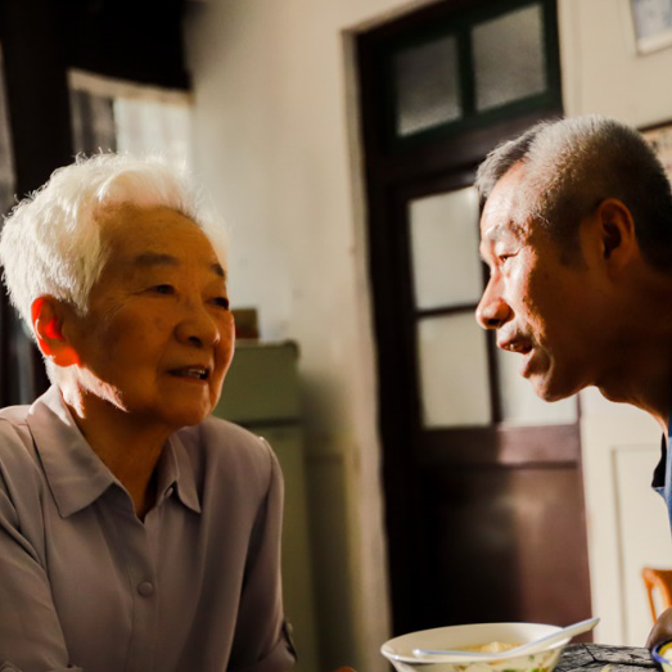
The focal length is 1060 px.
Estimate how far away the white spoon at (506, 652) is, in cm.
104.9
